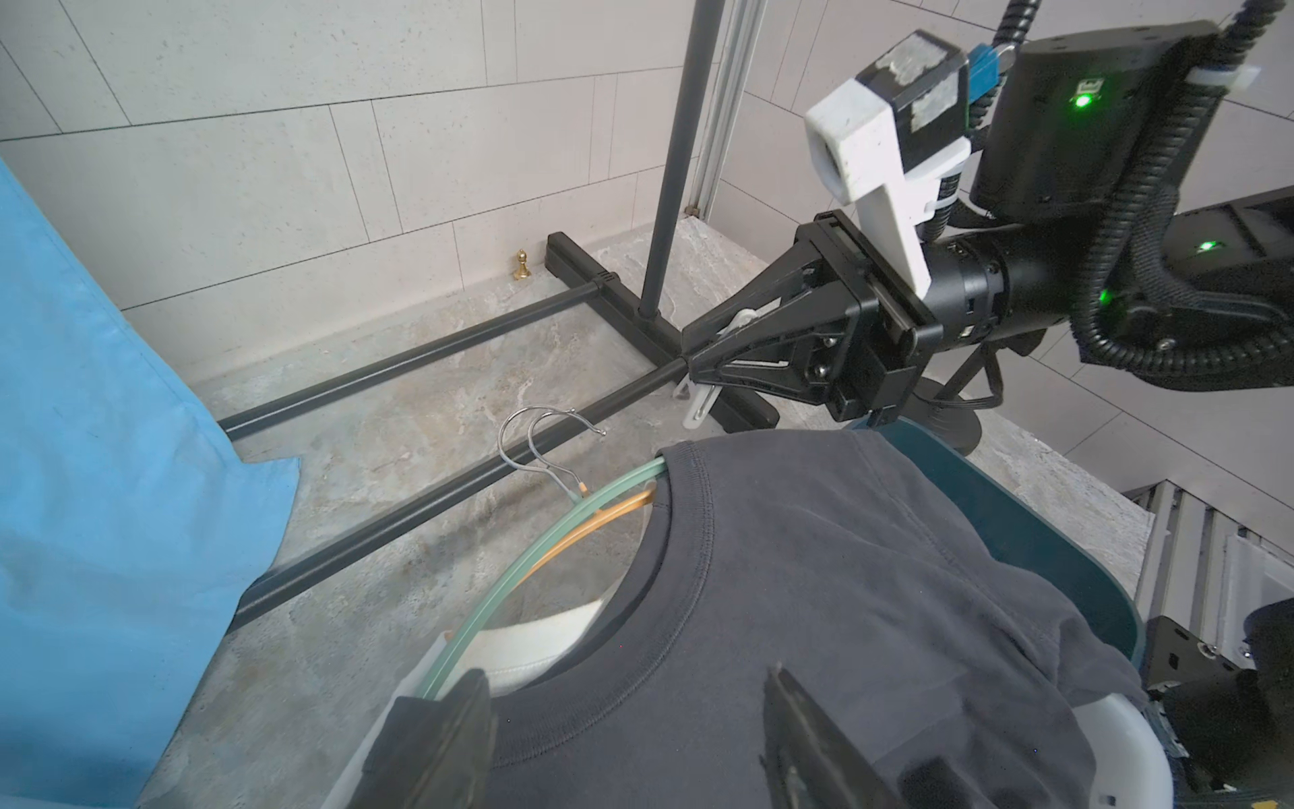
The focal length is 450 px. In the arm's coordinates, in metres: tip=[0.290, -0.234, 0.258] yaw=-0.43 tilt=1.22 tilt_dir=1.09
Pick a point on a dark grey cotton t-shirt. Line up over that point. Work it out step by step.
Dark grey cotton t-shirt: pixel (811, 560)
Spot straight below the gripper: (592, 769)
Gap right in the image ≈ 0.116 m
Gap up in the image ≈ 0.090 m
Image right, in the arm's axes = (cos(yaw), sin(yaw)) = (cos(-0.43), sin(-0.43)) = (0.909, -0.417)
Image up, in the arm's axes = (-sin(yaw), cos(yaw)) = (0.417, 0.909)
Move = gap right × image right + gap up × image up = 0.116 × (0.909, -0.417) + 0.090 × (0.417, 0.909) = (0.143, 0.033) m
New position = tip + move = (0.290, -0.234) + (0.143, 0.033) = (0.433, -0.201) m
Distance to move = √(0.143² + 0.033²) = 0.147 m
Lined up to begin with (within 0.02 m)? 0.147 ≥ 0.02, so no
